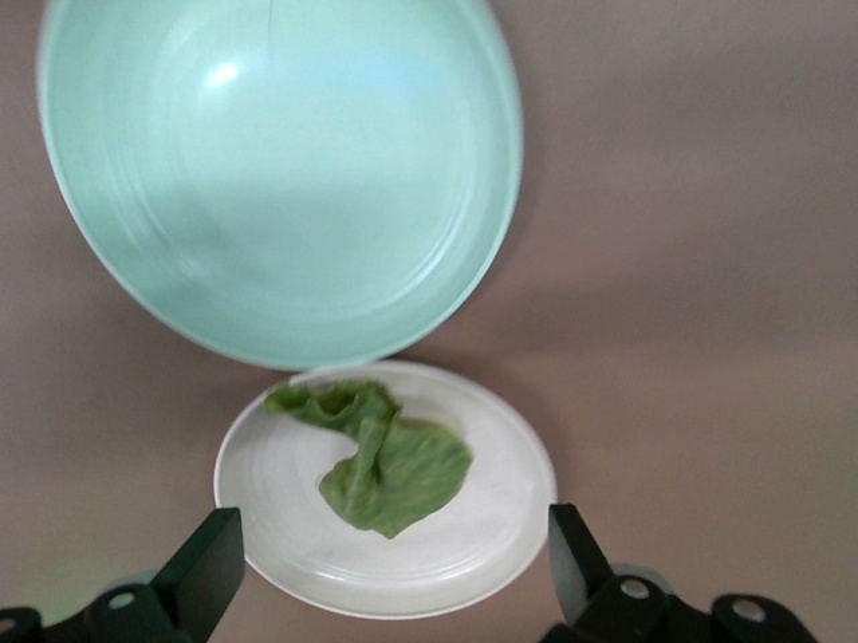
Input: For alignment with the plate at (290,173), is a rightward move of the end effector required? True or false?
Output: False.
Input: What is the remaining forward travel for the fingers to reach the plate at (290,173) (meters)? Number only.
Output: 0.088
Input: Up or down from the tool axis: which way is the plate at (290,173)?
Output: up
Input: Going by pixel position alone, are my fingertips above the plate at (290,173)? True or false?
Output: False.
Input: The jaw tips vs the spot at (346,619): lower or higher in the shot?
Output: Higher.
